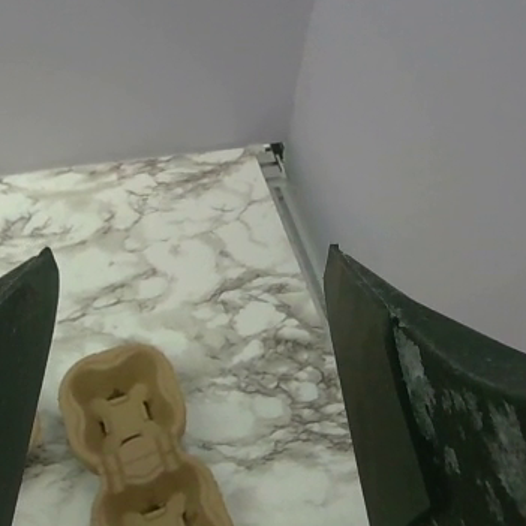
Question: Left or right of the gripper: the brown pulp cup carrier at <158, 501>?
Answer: Easy: left.

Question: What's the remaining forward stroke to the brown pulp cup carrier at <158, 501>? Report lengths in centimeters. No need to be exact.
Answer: It's 4 centimetres.

